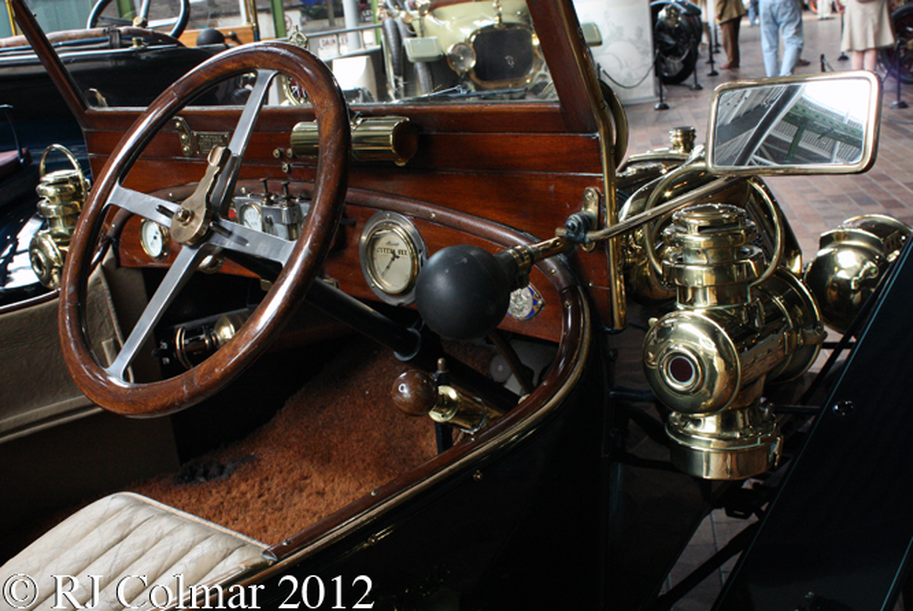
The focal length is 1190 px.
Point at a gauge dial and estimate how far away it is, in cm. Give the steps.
Pixel: (391, 256)
Edges: (387, 213), (396, 303)
Apparent size = √((396 - 387)² + (303 - 213)²) = 90 px
True size ≈ 11.6 cm
Distance from the camera = focal length · true size / apparent size = 1190 · 11.6 / 90 = 153.4 cm
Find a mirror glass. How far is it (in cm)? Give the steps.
Pixel: (795, 126)
Edges: (710, 134), (876, 115)
Apparent size = √((876 - 710)² + (134 - 115)²) = 167 px
True size ≈ 16.3 cm
Distance from the camera = focal length · true size / apparent size = 1190 · 16.3 / 167 = 116.1 cm
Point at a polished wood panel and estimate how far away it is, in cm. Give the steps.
Pixel: (424, 159)
Edges: (87, 143), (597, 155)
Apparent size = √((597 - 87)² + (155 - 143)²) = 510 px
True size ≈ 60.1 cm
Distance from the camera = focal length · true size / apparent size = 1190 · 60.1 / 510 = 140.2 cm
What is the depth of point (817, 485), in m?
1.313
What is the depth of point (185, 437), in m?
1.941
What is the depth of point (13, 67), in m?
2.072
